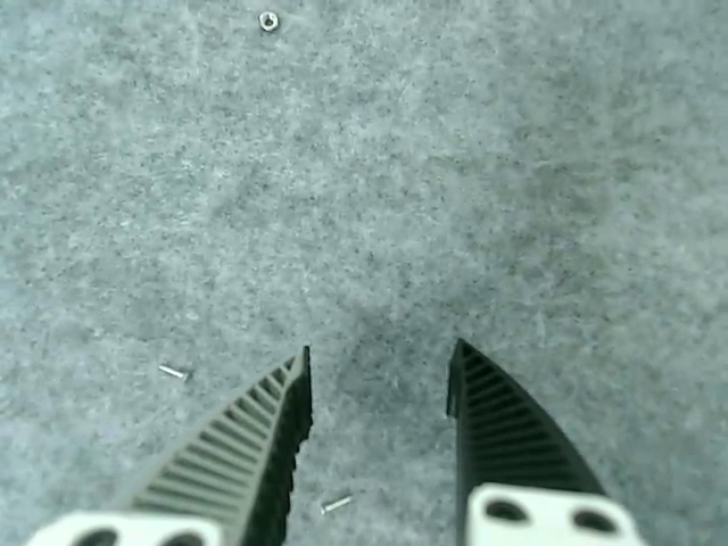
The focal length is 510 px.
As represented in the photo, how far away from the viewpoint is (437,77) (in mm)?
159

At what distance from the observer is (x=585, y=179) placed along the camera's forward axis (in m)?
0.159

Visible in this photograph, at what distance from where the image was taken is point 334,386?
0.152 meters

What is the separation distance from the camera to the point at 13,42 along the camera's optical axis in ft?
0.508

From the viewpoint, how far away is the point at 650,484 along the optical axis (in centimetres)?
15.3

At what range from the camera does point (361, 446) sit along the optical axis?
0.151 meters

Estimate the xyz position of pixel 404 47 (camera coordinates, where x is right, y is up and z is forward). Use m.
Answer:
(0.013, 0.070, 0.159)

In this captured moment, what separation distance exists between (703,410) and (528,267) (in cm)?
6.8

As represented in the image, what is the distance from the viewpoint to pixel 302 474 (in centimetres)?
14.9

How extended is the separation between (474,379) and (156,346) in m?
0.095

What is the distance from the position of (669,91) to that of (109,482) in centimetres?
20.6

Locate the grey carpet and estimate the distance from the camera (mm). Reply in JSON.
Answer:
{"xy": [455, 171], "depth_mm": 157}

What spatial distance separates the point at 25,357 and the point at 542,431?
142mm

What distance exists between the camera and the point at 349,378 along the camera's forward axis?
15.2 centimetres

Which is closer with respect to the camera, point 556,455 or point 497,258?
point 556,455

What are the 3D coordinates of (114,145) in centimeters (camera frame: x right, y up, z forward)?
(-7.3, 3.8, 15.3)

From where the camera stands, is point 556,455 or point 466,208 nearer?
point 556,455
